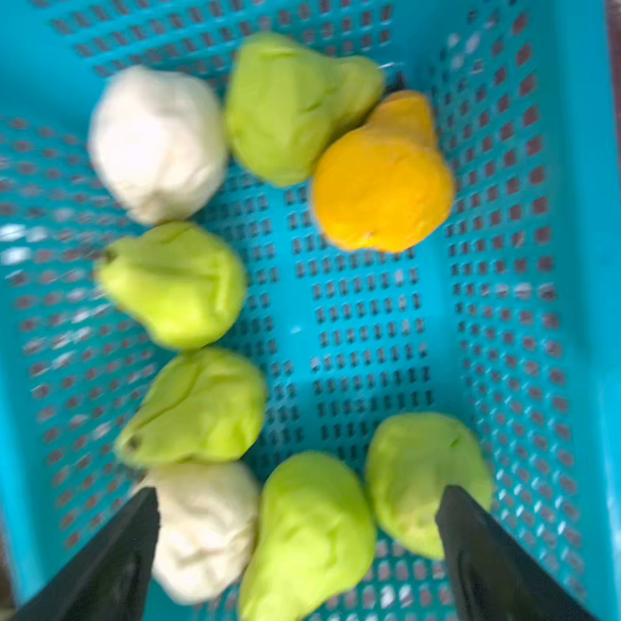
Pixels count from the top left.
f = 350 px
From the hand camera's perspective, the orange fruit is offset from the gripper centerline by 63 millimetres up.
Relative to the jaws, the side-to-side position of the orange fruit is 37 millimetres to the right.
The cream pear at (202, 526) is located 131 millimetres from the end effector's fingertips.
In the gripper's camera frame, the direction toward the green pear at (306, 536) is down.
In the pointing direction, the distance still to close between the jaws and the orange fruit is 109 millimetres.
